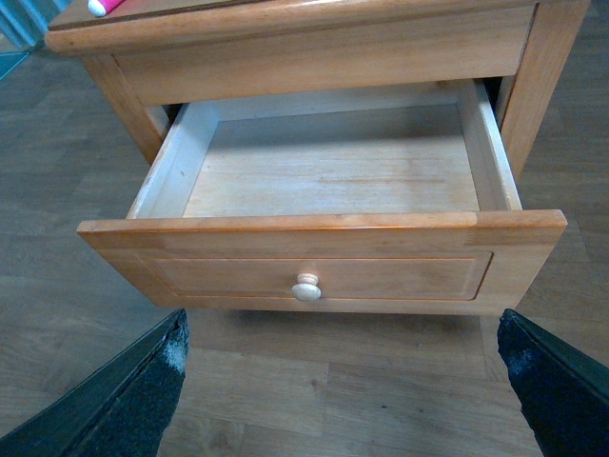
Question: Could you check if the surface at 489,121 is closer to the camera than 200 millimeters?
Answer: No

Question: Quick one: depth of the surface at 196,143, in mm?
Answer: I'd estimate 482 millimeters.

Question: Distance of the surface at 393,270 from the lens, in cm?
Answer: About 30.5 centimeters.

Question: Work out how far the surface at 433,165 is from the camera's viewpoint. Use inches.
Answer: About 17.0 inches from the camera.

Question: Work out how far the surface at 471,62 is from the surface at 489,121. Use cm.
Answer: Approximately 6.1 centimeters.

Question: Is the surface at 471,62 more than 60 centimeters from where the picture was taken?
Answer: No

